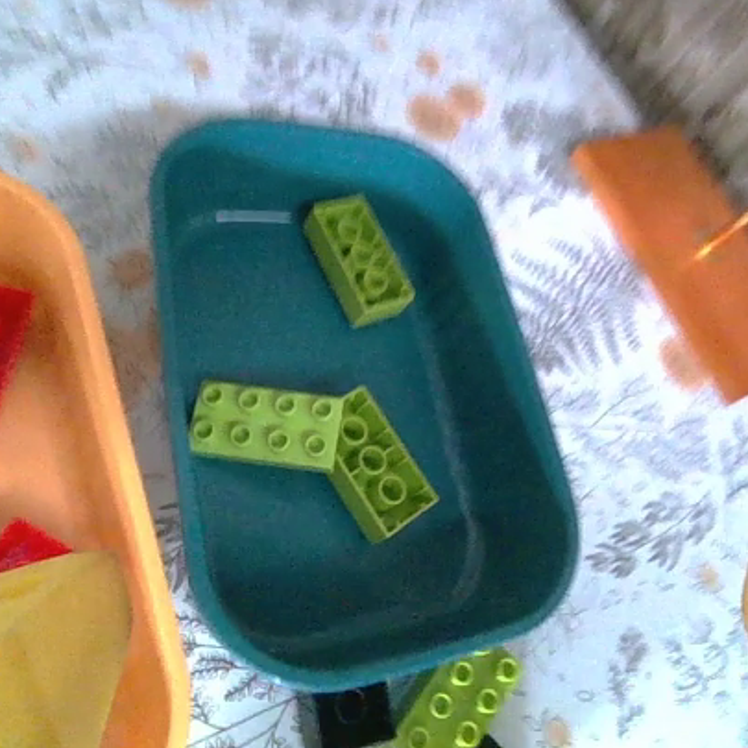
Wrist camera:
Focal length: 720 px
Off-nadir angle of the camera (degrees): 33
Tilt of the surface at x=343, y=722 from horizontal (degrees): 10
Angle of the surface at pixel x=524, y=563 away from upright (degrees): 5
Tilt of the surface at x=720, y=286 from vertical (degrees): 87
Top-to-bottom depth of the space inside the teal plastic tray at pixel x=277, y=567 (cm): 6.4
